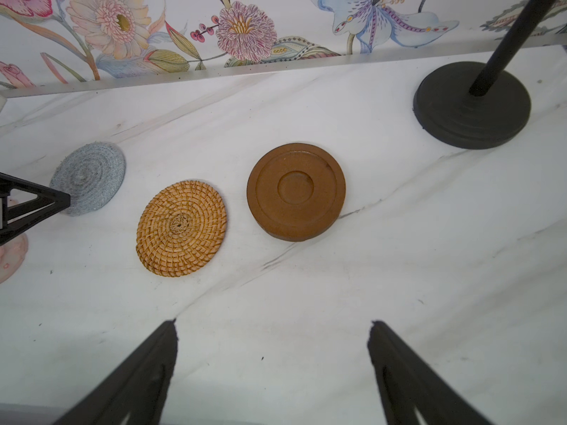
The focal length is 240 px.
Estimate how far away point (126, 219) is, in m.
0.288
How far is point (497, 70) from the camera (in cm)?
23.5
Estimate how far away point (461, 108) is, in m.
0.262
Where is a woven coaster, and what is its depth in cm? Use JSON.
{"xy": [90, 173], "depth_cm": 32.5}
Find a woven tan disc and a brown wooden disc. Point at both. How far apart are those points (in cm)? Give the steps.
Woven tan disc: pixel (182, 223), depth ~ 27.0 cm
Brown wooden disc: pixel (295, 183), depth ~ 27.0 cm
Gap across the image ~ 13.5 cm
Depth gap = 27.0 - 27.0 = 0.0 cm
Total distance = sqrt(gap across the image**2 + depth gap**2) = sqrt(13.5**2 + 0.0**2) = 13.5 cm
